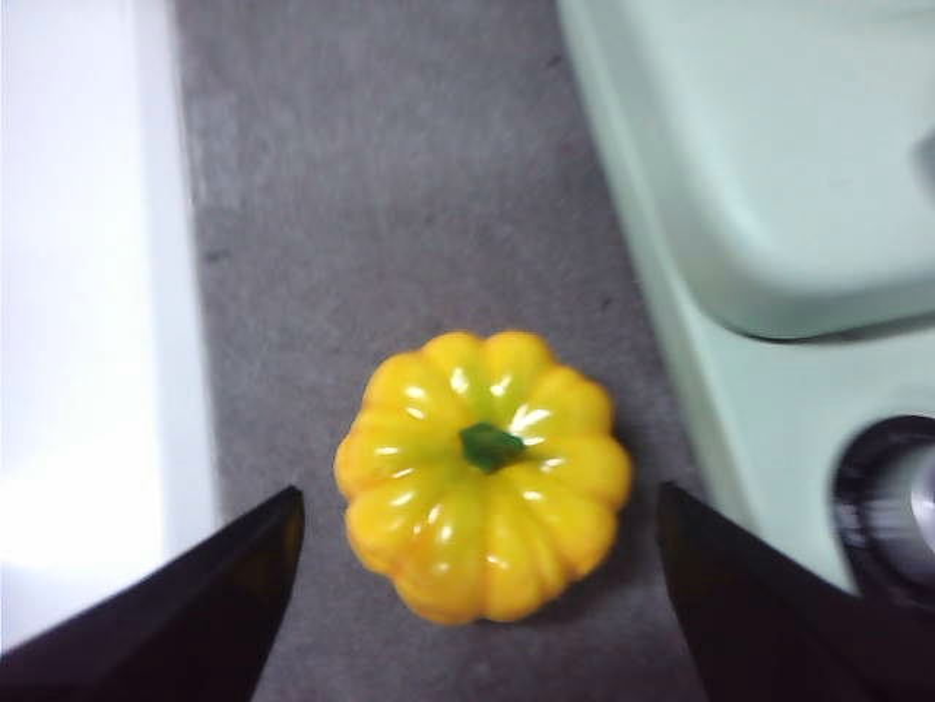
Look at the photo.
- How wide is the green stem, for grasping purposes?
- 1.0 cm
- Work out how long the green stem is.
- 1.6 cm
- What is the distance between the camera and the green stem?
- 16.0 cm
